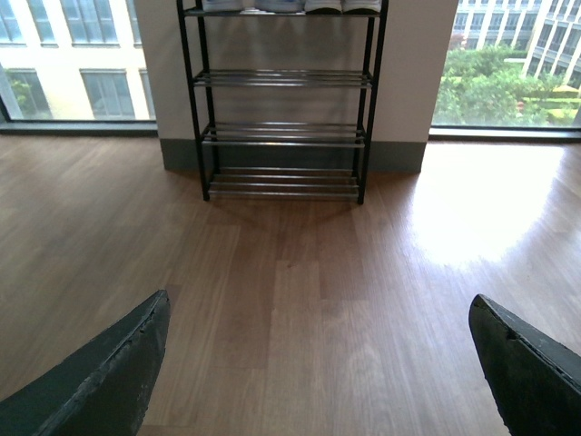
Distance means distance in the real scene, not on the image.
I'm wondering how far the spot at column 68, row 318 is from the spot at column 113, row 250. 0.232m
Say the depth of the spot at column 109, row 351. 0.073m
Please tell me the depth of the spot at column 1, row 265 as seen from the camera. 0.886m
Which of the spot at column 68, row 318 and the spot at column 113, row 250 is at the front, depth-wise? The spot at column 68, row 318
